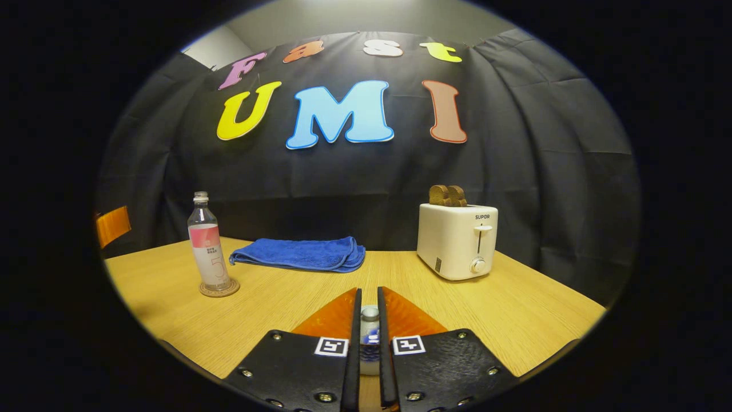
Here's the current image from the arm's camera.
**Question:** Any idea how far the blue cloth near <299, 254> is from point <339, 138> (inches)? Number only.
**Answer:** 15.7

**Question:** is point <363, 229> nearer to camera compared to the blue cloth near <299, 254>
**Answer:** no

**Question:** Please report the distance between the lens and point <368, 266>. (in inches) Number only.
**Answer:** 16.8

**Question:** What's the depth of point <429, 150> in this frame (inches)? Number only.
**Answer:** 20.7

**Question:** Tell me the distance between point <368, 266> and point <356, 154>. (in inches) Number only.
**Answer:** 14.2

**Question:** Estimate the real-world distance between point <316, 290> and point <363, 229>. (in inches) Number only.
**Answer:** 10.8

